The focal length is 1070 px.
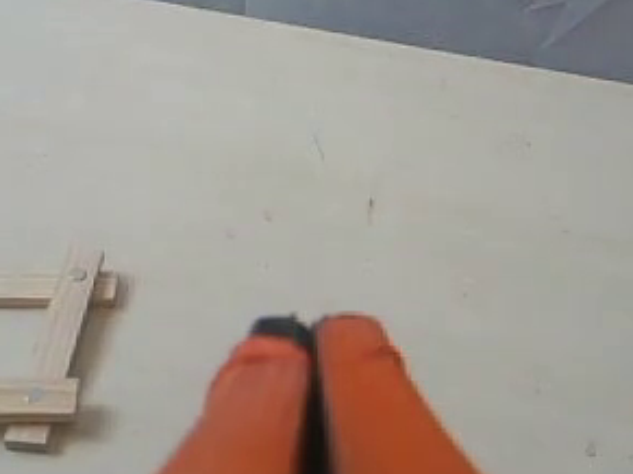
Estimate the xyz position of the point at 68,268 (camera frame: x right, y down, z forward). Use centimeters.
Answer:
(-12.3, 1.5, 53.9)

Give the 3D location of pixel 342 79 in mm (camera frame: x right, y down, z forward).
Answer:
(17, -104, 701)

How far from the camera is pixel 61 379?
0.48 metres

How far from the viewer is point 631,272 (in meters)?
0.57

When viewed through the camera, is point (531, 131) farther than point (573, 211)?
Yes

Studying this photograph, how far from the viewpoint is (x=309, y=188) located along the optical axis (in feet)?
2.01

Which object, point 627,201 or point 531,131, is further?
point 531,131

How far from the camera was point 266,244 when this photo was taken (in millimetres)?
575

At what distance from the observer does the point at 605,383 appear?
1.688 ft

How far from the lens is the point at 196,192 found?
23.79 inches

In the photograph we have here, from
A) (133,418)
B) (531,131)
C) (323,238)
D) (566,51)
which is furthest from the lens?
(566,51)

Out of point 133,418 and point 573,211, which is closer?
point 133,418

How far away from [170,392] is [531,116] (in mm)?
310

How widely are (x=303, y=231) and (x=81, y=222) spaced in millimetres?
119

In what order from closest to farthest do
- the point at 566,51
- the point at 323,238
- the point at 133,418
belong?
1. the point at 133,418
2. the point at 323,238
3. the point at 566,51

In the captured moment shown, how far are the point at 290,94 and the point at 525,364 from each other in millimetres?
251

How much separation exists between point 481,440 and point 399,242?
131 millimetres

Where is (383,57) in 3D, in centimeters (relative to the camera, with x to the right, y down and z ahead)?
(4.6, -12.3, 72.6)

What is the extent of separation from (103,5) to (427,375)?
0.40 m

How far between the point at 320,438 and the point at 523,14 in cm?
77.8

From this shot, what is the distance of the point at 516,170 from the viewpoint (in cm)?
63.6

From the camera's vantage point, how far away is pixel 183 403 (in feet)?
1.62

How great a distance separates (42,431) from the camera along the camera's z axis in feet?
1.54
